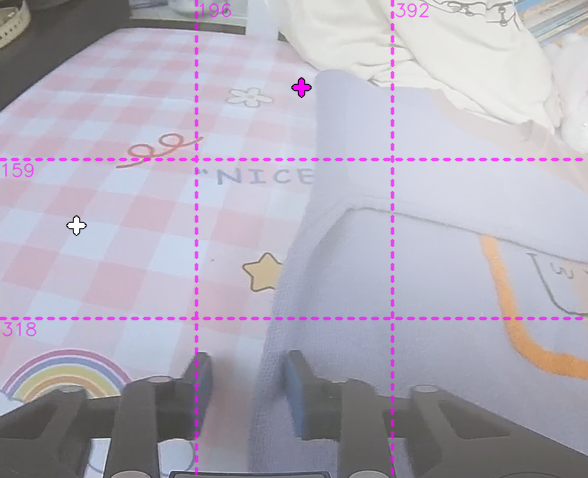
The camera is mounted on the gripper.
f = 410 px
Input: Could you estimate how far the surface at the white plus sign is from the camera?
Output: about 20.4 cm
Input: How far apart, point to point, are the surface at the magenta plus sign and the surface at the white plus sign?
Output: about 23.7 cm
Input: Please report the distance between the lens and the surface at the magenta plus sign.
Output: about 35.5 cm
